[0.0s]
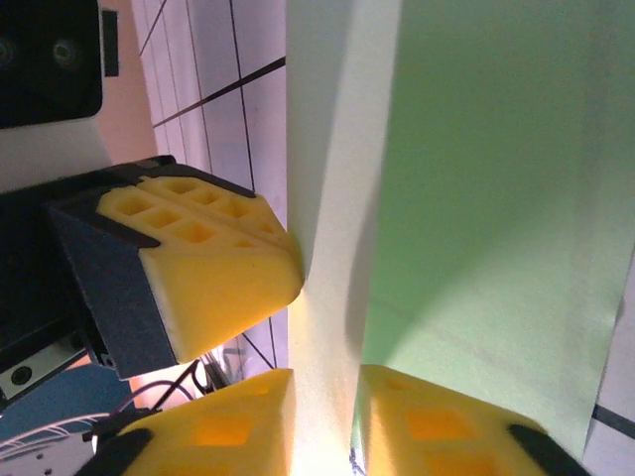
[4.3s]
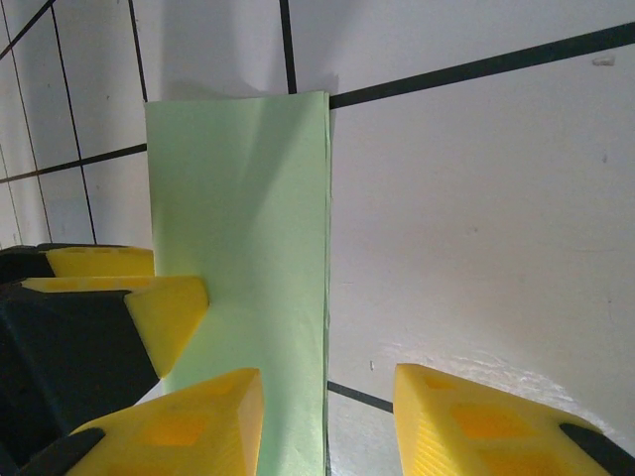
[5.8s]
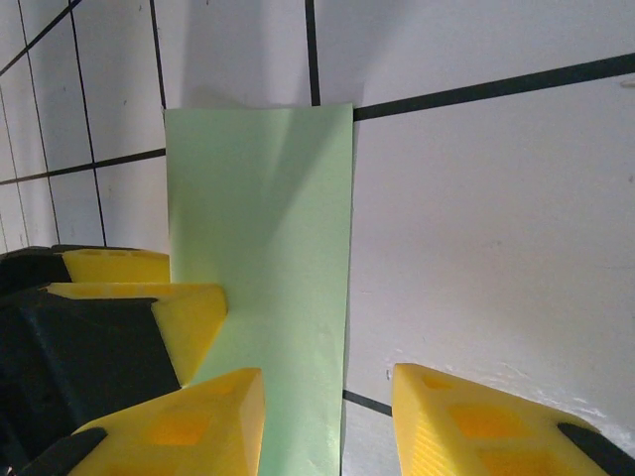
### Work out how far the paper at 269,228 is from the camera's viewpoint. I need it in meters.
About 0.160 m

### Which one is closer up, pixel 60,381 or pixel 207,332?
Pixel 60,381

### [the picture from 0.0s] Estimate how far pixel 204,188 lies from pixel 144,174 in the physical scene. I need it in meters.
About 0.023 m

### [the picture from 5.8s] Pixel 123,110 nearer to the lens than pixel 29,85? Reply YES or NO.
YES

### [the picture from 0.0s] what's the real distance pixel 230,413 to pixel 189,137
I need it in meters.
About 0.363 m

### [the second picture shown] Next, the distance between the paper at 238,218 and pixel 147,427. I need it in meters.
About 0.105 m

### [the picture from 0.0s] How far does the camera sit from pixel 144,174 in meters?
About 0.136 m

